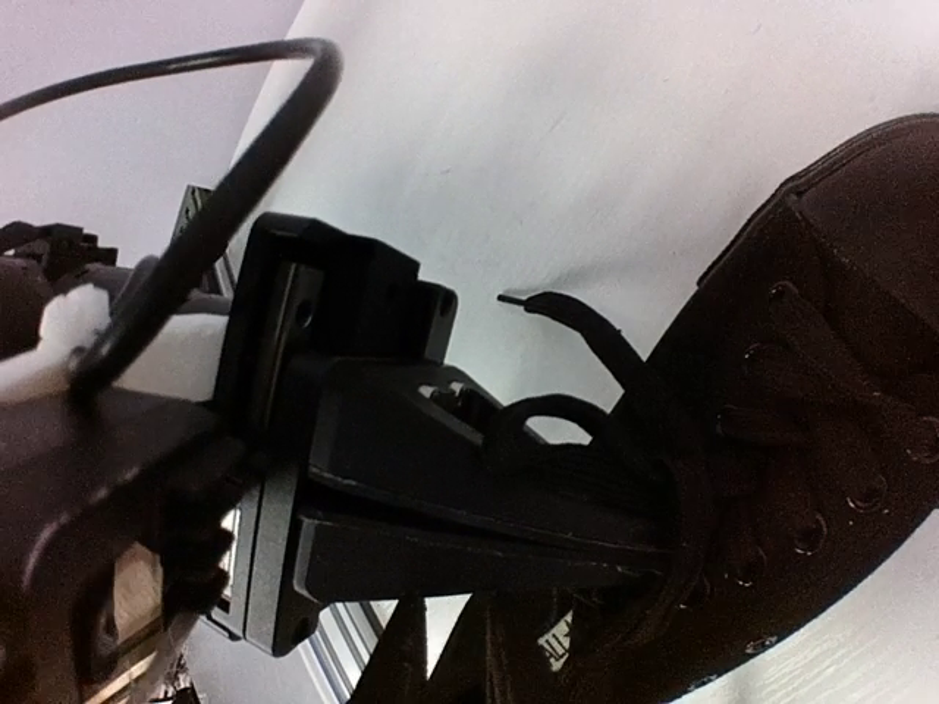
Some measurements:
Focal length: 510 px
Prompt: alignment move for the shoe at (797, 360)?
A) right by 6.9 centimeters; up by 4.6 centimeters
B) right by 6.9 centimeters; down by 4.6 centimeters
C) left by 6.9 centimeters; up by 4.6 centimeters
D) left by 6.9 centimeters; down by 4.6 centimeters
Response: A)

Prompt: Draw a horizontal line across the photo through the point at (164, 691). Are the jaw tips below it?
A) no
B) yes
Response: A)

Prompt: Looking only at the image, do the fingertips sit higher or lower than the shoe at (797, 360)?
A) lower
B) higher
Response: A)

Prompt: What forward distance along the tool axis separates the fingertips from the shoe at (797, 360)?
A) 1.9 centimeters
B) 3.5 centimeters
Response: A)

